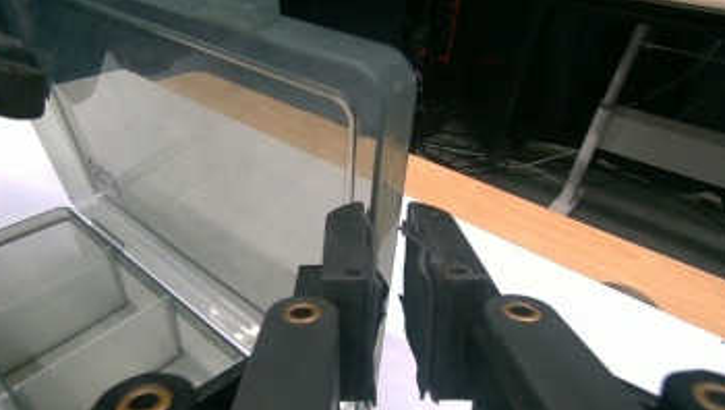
**Let me check the distance from the surface at (x=427, y=268) to the surface at (x=603, y=282).**
29.8 cm.

**How far is the surface at (x=427, y=268) from where the picture was taken?**
8.3 cm.

**What's the spatial distance between the surface at (x=206, y=42) and the surface at (x=665, y=367)?**
27.6 cm.

**Please report the distance between the lens and the surface at (x=603, y=282).**
32.8 cm.

**Tell me which of the surface at (x=665, y=367) and the surface at (x=583, y=106) sits nearer to the lens.**
The surface at (x=665, y=367).

**Which of the surface at (x=628, y=54) and the surface at (x=206, y=42) is the camera farther from?**
The surface at (x=628, y=54).

